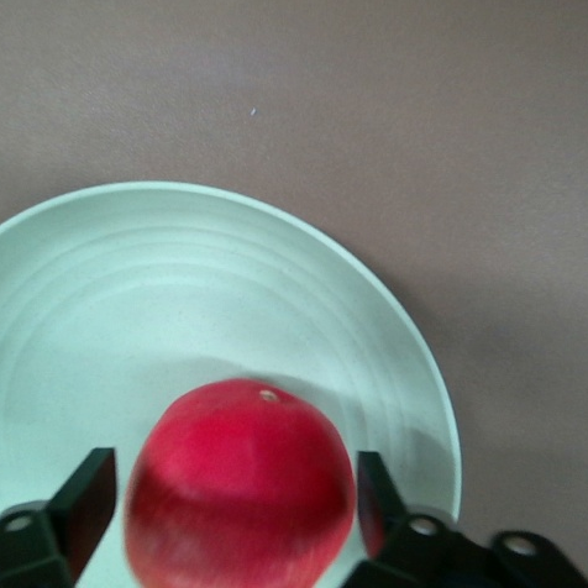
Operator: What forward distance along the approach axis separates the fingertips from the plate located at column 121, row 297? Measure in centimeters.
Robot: The gripper's remaining advance to be level with the plate located at column 121, row 297 is 4.5 cm.
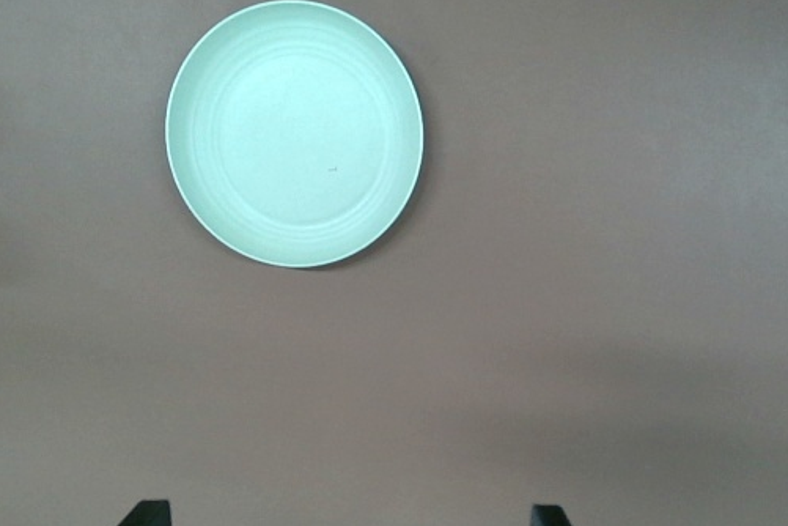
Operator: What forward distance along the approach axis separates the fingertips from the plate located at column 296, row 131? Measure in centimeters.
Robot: The gripper's remaining advance to be level with the plate located at column 296, row 131 is 41.1 cm.
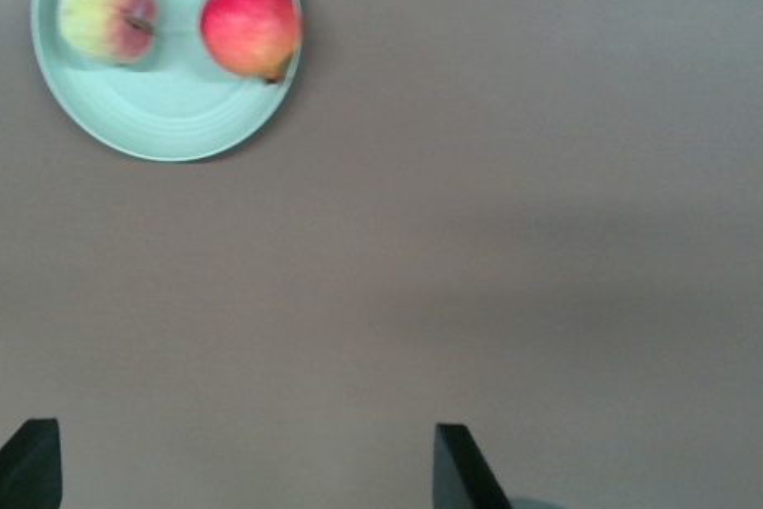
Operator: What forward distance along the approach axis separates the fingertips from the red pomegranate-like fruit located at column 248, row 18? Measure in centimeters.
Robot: The gripper's remaining advance to be level with the red pomegranate-like fruit located at column 248, row 18 is 34.4 cm.
